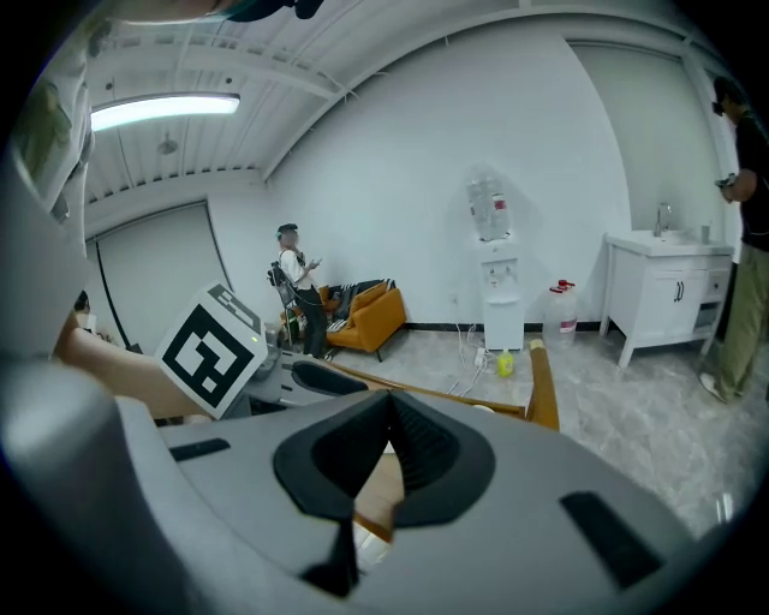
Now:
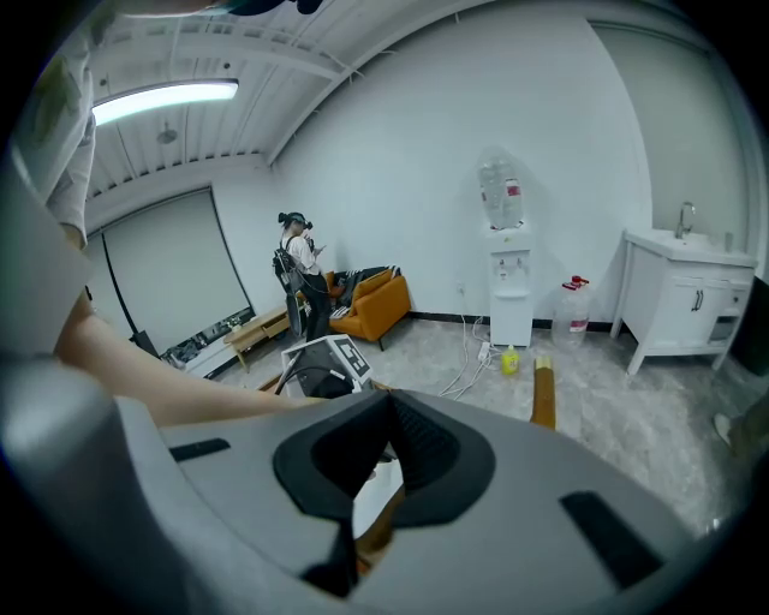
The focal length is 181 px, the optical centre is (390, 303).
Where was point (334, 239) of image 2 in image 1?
[329, 254]
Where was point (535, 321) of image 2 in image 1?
[526, 325]
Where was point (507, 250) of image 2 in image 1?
[496, 259]
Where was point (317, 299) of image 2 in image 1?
[312, 313]
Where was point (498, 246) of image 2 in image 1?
[487, 257]
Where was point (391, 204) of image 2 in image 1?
[385, 220]
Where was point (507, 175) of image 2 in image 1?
[494, 191]
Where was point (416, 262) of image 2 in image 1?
[410, 274]
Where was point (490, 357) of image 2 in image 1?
[486, 361]
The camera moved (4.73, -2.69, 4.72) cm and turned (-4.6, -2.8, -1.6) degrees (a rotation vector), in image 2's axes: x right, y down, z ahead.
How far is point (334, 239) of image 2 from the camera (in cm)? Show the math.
In image 1: (329, 254)
Lens distortion: small
Without the rotation = (329, 254) rotated by (4.6, 2.8, 1.6) degrees = (339, 237)
Shift in x = 339 − 334 = 5 px, too small to triangulate
Depth by eye ≈ 218.6 cm
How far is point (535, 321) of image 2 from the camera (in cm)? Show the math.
In image 1: (526, 325)
Lens distortion: too large to triangulate
Depth by eye ≈ 126.7 cm
